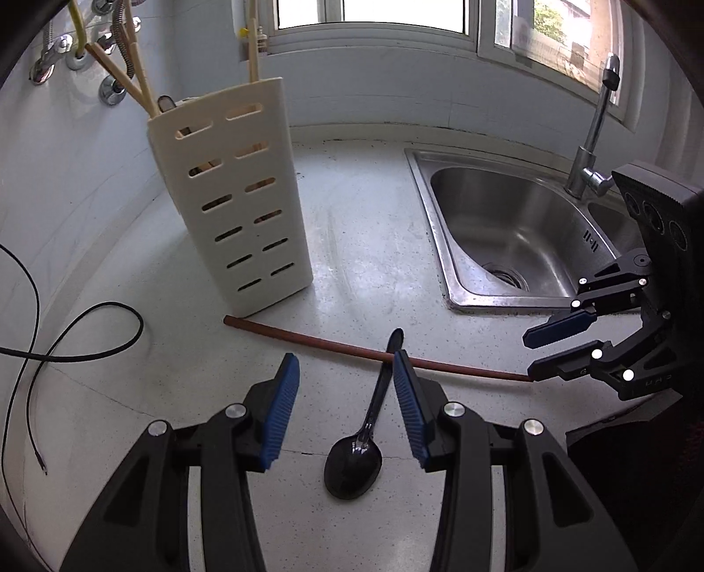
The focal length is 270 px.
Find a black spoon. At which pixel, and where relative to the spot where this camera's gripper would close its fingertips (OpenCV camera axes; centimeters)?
[359,445], offset (0.7, 4.8, 0.3)

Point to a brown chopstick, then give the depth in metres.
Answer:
[374, 352], 0.183 metres

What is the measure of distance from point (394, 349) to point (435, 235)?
142 millimetres

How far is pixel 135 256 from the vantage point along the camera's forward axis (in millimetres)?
280

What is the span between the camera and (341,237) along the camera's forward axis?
0.276 m

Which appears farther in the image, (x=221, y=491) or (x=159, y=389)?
(x=159, y=389)

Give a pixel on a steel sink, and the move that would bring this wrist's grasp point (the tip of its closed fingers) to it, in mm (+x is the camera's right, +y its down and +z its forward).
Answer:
(515, 238), offset (350, -155, 347)

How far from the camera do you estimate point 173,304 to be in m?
0.225

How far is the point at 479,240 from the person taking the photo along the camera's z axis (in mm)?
474

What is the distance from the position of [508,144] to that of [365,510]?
2.196ft

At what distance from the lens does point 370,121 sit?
18.52 inches

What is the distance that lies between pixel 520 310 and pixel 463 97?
468 mm

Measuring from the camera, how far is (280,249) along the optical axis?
18.5cm

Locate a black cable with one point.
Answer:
[79,335]

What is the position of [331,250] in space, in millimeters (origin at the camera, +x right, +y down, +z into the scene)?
(-16, -44, 263)

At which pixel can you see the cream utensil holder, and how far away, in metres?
(238, 194), 0.140 metres

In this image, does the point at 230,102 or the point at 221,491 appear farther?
the point at 230,102

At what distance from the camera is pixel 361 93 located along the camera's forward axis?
0.423 m

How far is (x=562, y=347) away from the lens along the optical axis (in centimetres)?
17.9

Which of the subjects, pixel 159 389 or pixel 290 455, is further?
pixel 159 389

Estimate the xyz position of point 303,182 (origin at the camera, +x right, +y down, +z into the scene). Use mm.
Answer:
(-64, -164, 364)

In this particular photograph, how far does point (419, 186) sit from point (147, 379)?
38.3cm

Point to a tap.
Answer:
[592,132]
